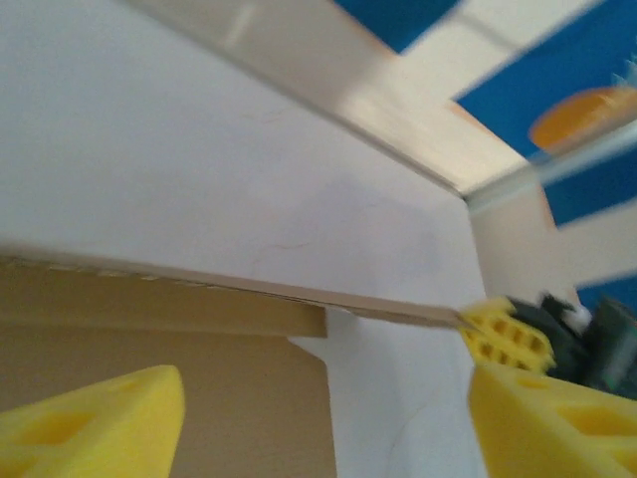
<question>Using depth, how far is the spot at (x=396, y=369) from the spot at (x=188, y=77)?
A. 43 centimeters
B. 21 centimeters</question>
<answer>A</answer>
<question>Using depth, how far is the spot at (x=603, y=351) from the spot at (x=471, y=265)?
A. 49 centimeters
B. 30 centimeters</question>
<answer>A</answer>
<question>Using depth, how far is the spot at (x=590, y=284) from the spot at (x=507, y=295)?
A. 14 centimeters
B. 21 centimeters
C. 30 centimeters
D. 10 centimeters</question>
<answer>A</answer>
